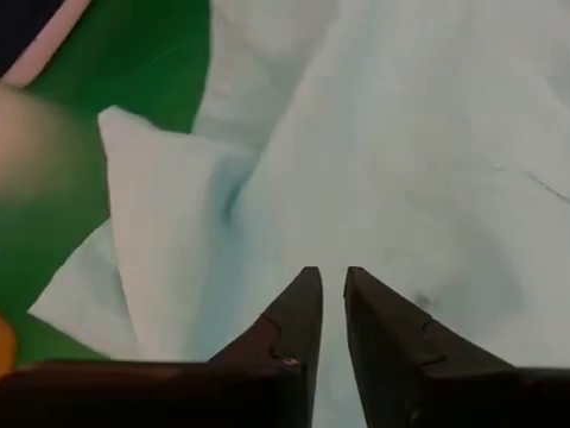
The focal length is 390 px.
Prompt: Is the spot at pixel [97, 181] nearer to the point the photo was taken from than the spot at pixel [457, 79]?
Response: No.

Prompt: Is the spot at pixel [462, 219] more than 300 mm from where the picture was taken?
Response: No.

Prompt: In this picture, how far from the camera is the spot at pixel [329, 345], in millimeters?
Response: 188

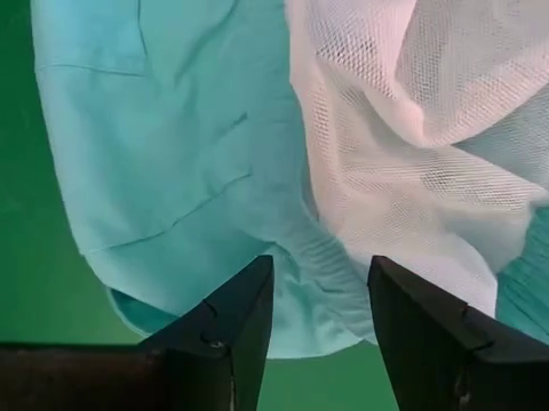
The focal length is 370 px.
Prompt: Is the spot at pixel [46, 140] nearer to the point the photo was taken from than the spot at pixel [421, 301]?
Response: No.

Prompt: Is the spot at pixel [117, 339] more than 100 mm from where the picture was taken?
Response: Yes.

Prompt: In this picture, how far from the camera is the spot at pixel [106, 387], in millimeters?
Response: 36

